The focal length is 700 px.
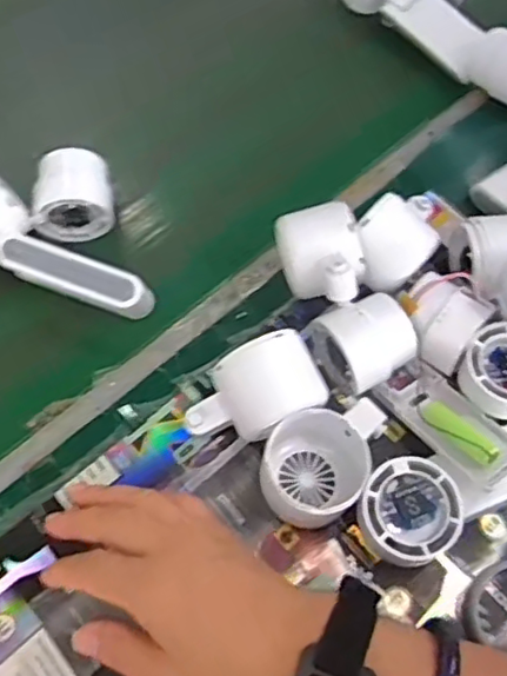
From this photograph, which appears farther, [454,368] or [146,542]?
[454,368]

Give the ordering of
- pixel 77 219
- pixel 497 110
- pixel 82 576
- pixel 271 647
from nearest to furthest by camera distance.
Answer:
pixel 271 647, pixel 82 576, pixel 77 219, pixel 497 110

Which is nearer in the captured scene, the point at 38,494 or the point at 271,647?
the point at 271,647

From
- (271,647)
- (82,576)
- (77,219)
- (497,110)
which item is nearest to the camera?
(271,647)

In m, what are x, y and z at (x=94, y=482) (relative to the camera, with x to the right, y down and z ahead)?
(-0.094, 0.085, 0.431)

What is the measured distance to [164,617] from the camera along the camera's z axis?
0.348 meters

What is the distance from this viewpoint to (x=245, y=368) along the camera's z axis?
1.375 feet

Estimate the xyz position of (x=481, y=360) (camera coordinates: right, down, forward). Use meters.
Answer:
(0.138, 0.014, 0.424)

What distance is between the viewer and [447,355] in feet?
1.439

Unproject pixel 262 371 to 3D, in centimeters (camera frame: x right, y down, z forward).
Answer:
(0.6, 1.9, 41.9)

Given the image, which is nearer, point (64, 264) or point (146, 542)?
point (146, 542)

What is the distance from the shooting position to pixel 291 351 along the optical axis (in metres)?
0.421

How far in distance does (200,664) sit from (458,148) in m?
0.414

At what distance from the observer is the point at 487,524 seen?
0.428 m

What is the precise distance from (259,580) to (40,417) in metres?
0.184

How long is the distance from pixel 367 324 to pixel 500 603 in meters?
0.175

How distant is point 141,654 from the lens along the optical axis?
36.0 centimetres

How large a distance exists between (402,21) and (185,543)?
471mm

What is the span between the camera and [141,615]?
1.154 feet

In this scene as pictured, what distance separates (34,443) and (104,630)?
0.130m

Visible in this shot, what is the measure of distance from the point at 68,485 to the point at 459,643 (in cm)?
23.3

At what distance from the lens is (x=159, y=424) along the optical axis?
45.0 centimetres

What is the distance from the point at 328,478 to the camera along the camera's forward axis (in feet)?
1.437
